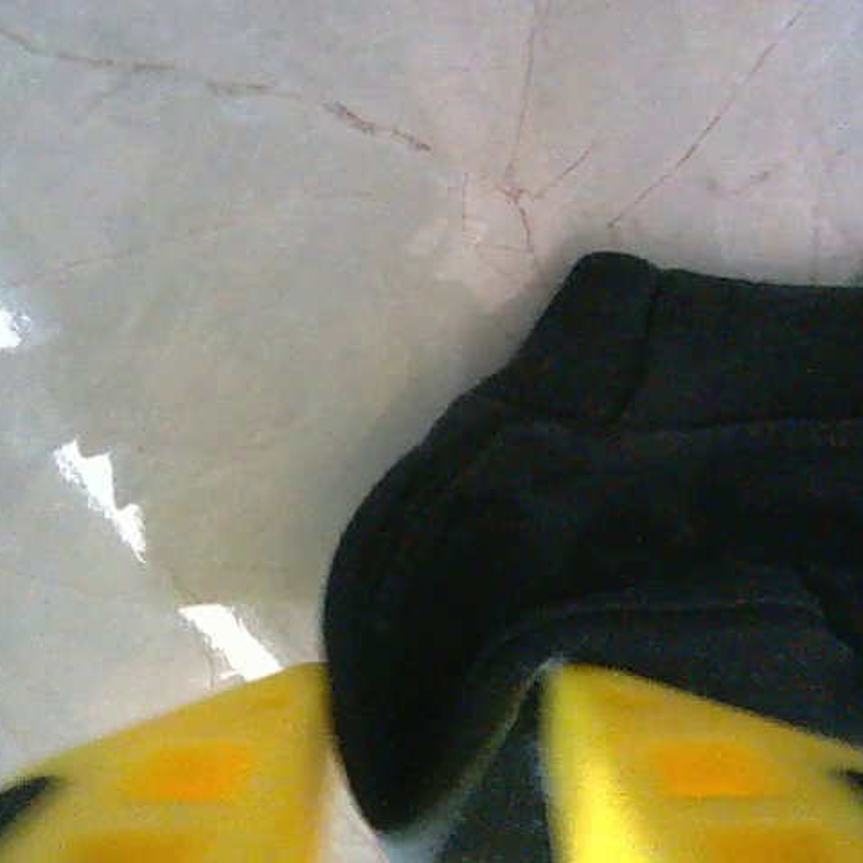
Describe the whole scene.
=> A black piece of fabric, possibly a garment, lies on a glossy, pale, marble-like surface with thin veins and bright reflections. Two yellow gripper fingers with orange patches reach in from the bottom of the view.
Horizontal and vertical move so the jaws point at the spot near (738,468)?
=> The move is 38 mm to the right and 29 mm up.
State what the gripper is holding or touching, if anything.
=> Part of a dark piece of fabric lies between the gripper's fingers, but it isn't clear whether they are gripping it.
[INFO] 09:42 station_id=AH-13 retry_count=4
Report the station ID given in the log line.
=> AH-13
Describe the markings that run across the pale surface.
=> Thin reddish-brown, vein-like lines
